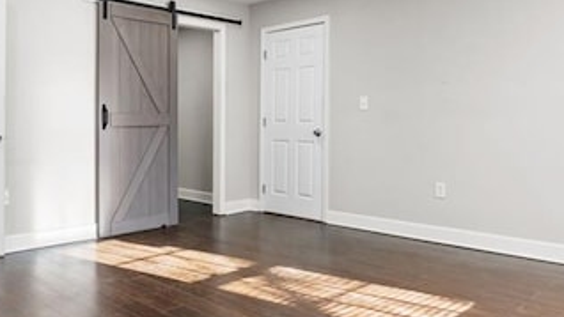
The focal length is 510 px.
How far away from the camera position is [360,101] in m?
5.43

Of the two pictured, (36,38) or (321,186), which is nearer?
(36,38)

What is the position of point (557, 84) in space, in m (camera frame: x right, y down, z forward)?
(2.03, -0.58, 4.42)

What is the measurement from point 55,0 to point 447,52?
11.5ft

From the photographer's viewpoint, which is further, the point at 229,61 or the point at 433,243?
the point at 229,61

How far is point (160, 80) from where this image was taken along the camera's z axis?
5114mm

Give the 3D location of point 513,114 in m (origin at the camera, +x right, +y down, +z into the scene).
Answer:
(1.80, -0.37, 4.62)

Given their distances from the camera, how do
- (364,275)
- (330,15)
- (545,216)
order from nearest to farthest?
(364,275)
(545,216)
(330,15)

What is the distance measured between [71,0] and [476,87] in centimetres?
361

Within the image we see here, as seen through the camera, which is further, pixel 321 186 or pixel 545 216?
pixel 321 186

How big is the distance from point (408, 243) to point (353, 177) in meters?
0.88

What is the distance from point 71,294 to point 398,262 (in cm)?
245

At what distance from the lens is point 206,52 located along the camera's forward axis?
6905mm

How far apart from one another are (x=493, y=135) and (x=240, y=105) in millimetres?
2676

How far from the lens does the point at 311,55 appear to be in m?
5.76

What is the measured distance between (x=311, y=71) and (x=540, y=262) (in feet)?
8.87

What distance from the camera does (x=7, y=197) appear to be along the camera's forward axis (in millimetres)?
3906

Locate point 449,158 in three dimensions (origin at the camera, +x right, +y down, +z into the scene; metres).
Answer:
(1.41, -0.02, 4.94)

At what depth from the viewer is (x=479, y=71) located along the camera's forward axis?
15.6ft

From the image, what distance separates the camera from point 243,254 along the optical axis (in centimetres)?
426

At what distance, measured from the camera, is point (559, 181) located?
14.6 ft

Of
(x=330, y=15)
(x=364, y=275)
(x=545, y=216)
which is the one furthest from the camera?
(x=330, y=15)

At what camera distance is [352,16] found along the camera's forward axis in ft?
17.8
